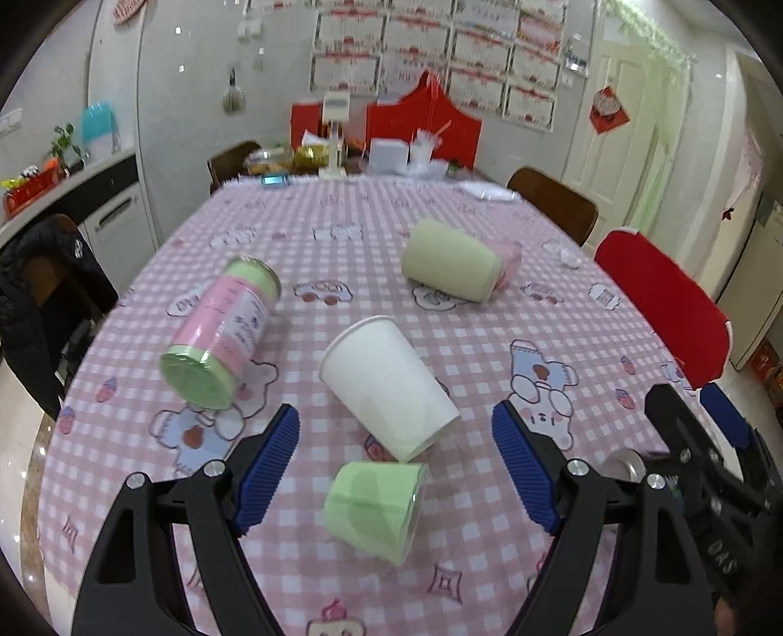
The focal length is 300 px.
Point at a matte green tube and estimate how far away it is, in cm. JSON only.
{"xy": [452, 264], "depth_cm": 31.3}
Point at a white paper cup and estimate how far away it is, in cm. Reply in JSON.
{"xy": [386, 386], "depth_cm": 18.4}
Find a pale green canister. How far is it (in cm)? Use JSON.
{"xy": [374, 509], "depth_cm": 12.5}
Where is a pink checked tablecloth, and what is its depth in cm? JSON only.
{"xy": [440, 206], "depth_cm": 60.1}
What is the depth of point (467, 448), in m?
0.21
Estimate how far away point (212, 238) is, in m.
0.41
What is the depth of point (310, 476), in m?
0.18
